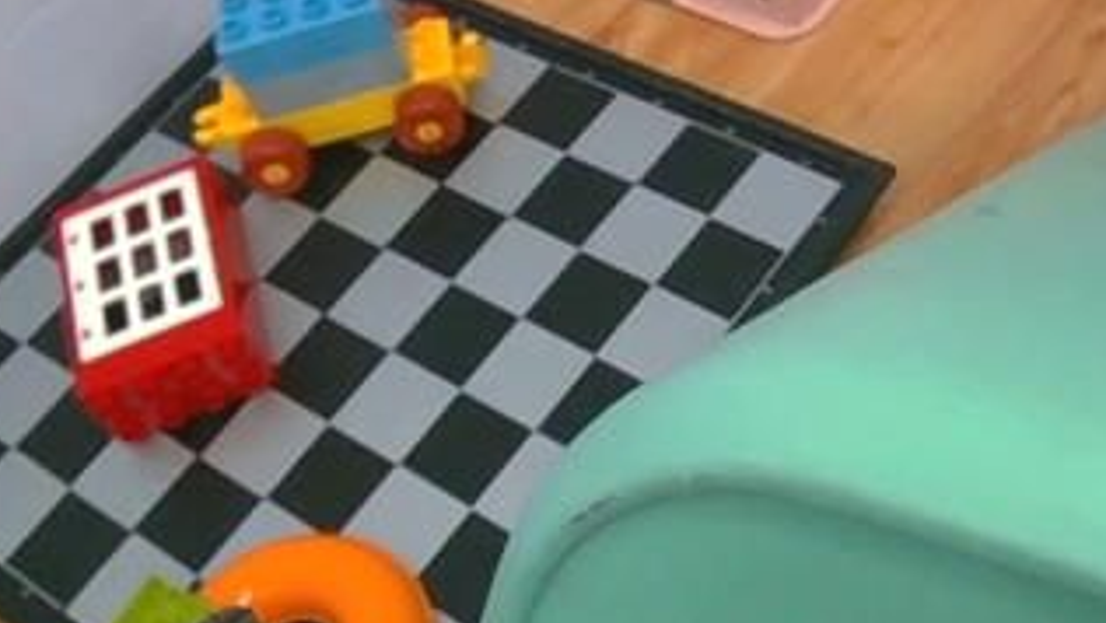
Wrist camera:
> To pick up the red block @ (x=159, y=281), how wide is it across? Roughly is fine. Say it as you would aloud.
seven centimetres
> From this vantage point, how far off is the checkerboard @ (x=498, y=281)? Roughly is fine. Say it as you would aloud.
fifty-seven centimetres
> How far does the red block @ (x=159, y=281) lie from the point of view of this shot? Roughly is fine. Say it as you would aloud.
fifty-five centimetres
